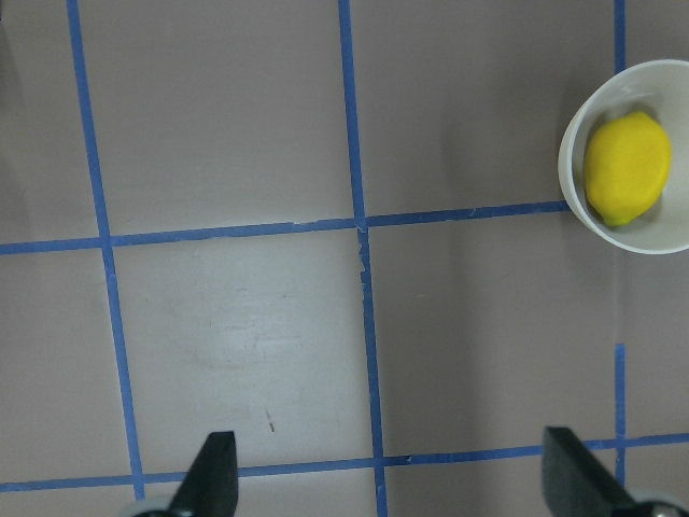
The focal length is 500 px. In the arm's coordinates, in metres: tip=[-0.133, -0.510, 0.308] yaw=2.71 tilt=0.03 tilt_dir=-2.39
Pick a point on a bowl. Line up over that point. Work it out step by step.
Bowl: at (573, 189)
Spot straight below the gripper: (359, 292)
Offset right in the image ≈ 0.175 m
Offset up in the image ≈ 0.091 m
Image right, in the arm's axes = (cos(yaw), sin(yaw)) = (cos(2.71), sin(2.71)) = (-0.908, 0.418)
Image up, in the arm's axes = (-sin(yaw), cos(yaw)) = (-0.418, -0.908)
Move = offset right × image right + offset up × image up = 0.175 × (-0.908, 0.418) + 0.091 × (-0.418, -0.908) = (-0.197, -0.009) m
New position = tip + move = (-0.133, -0.510) + (-0.197, -0.009) = (-0.330, -0.519) m
Distance to move = √((-0.197)² + (-0.009)²) = 0.197 m
Lined up before moving (within 0.02 m)? 0.197 ≥ 0.02, so no
